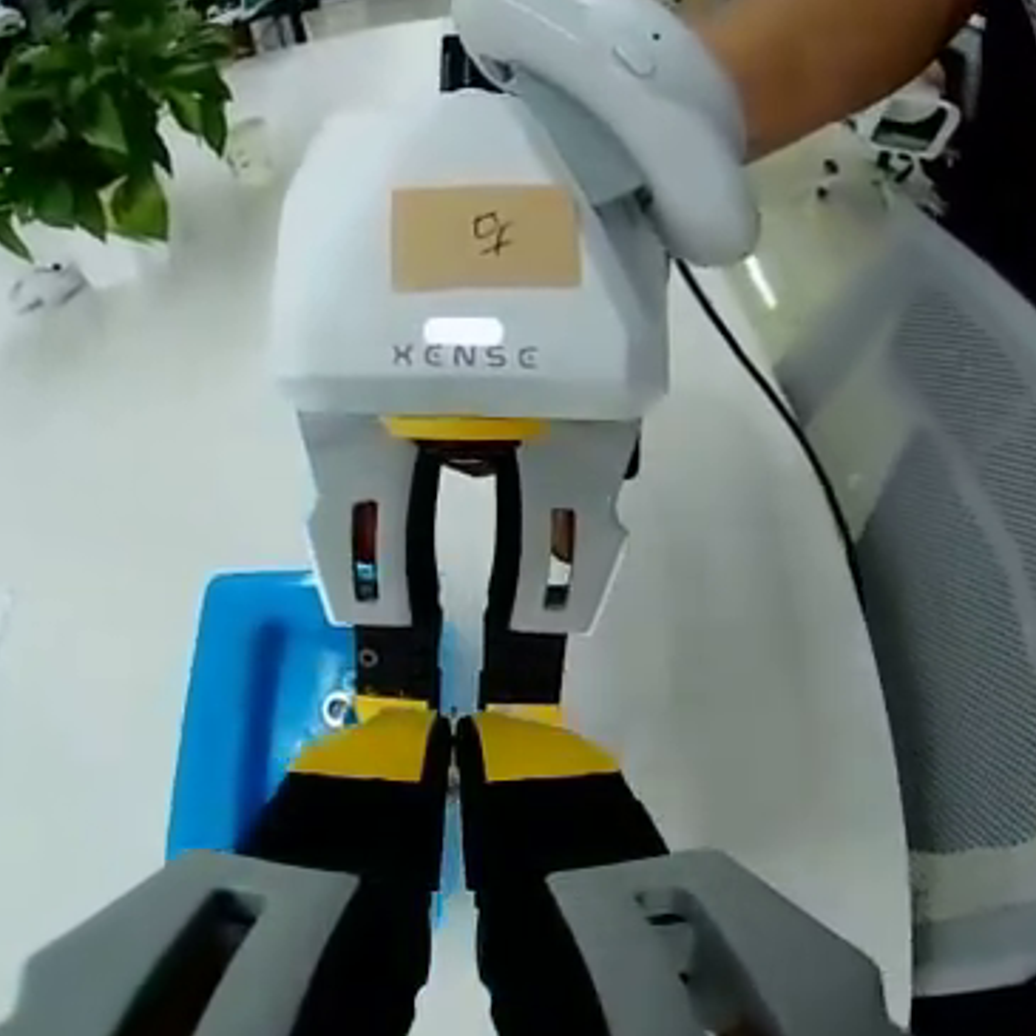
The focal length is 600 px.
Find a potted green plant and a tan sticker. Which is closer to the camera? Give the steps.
Potted green plant: pixel (55, 149), depth ≈ 41.3 cm
Tan sticker: pixel (466, 234), depth ≈ 7.7 cm
Depths: 7.7 < 41.3
Answer: tan sticker
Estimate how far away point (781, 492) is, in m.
0.328
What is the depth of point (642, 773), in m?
0.244
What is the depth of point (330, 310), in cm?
7.8
